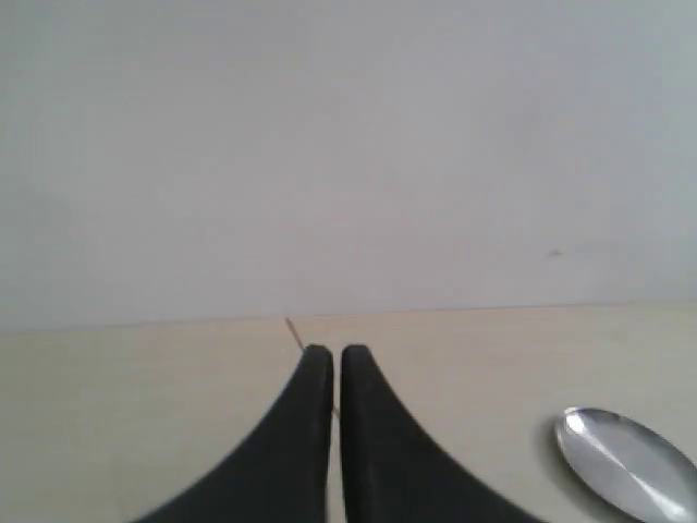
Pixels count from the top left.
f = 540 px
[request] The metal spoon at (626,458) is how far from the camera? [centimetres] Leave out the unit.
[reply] 68.1
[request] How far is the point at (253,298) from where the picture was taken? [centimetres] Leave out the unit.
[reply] 77.7
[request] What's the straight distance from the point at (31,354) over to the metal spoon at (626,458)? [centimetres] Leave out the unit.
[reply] 74.1
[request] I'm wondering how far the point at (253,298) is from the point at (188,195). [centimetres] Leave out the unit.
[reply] 19.0
